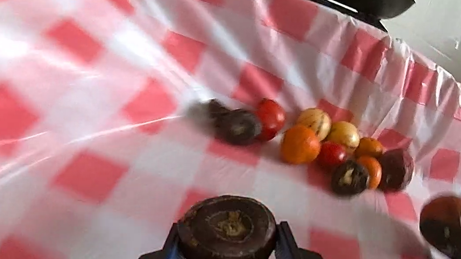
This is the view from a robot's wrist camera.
1. When the small dark brown round fruit located at (x=226, y=234) is the comparison point, does the large orange located at (x=299, y=141) sit farther from the camera or closer to it?
(a) farther (b) closer
a
2. Which direction on screen, down or up, brings the small dark brown round fruit located at (x=226, y=234) to the large orange located at (x=299, y=141)?
(a) down (b) up
b
3. Which way across the photo must the small dark brown round fruit located at (x=226, y=234) be dragged so that it reaches the large orange located at (x=299, y=141)? Select right or left.
(a) right (b) left
a
4. is the large orange located at (x=299, y=141) too wide for a gripper opening of 0.08 meters?
(a) Yes (b) No
b
5. In the displayed image, does the red tomato located at (x=273, y=117) lie down or up relative to the small dark brown round fruit located at (x=226, y=234)?
(a) up (b) down
a
6. Thinking about the red tomato located at (x=273, y=117), would the small dark brown round fruit located at (x=226, y=234) need to go farther away from the camera or closer to the camera to end up in the same spot?
(a) farther (b) closer
a
